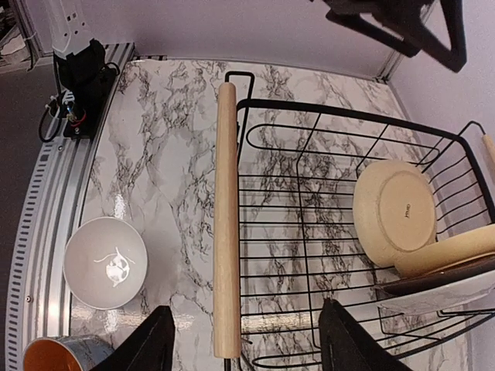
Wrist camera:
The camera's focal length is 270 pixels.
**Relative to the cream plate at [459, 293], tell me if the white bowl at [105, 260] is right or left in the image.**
left

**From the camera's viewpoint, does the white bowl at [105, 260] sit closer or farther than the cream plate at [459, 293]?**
farther

